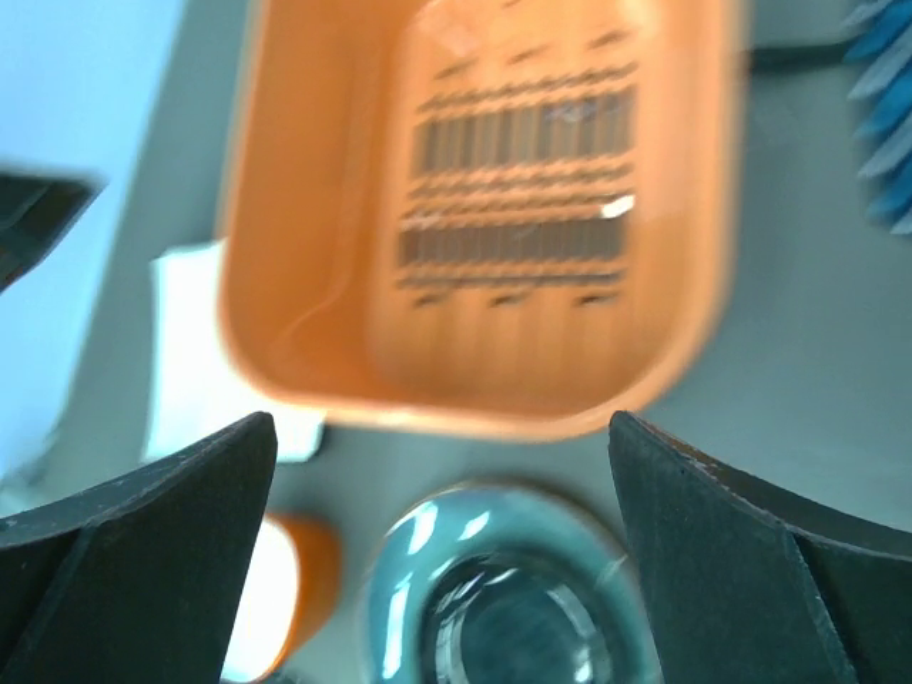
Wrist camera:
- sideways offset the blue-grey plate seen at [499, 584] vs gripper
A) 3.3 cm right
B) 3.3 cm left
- A
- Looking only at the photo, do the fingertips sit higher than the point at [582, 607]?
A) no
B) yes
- B
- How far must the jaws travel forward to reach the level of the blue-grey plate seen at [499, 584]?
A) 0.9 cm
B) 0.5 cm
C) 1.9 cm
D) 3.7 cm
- D
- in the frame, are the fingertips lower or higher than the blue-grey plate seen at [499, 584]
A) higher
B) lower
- A
